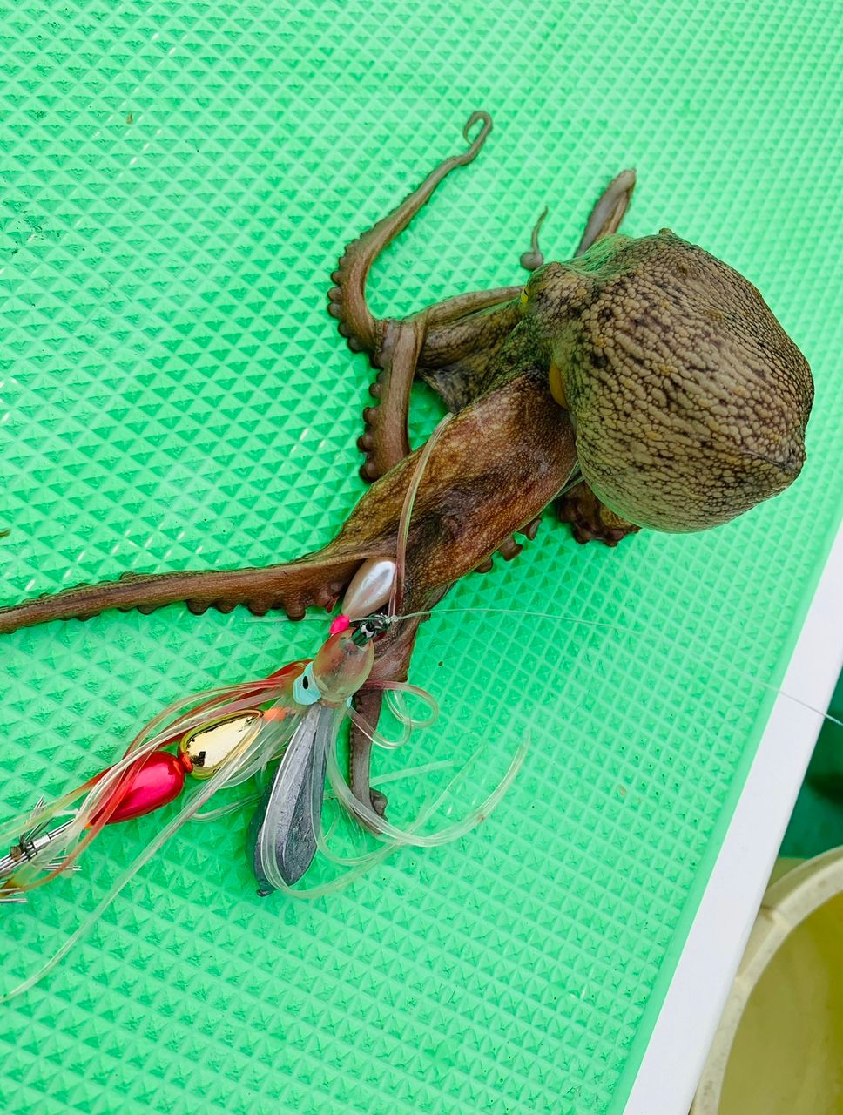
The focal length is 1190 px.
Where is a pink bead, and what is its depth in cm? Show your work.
Position in the image: (148, 787)
Endpoints: (92, 820), (181, 760)
Size in the image = √((181 − 92)² + (820 − 760)²) = 107 px
Actual size ≈ 2.7 cm
Depth = focal length × actual size / size in the image = 1190 × 2.7 / 107 = 30.0 cm
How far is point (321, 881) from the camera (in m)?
0.332
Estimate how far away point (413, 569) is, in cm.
30.7
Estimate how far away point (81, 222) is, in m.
0.332
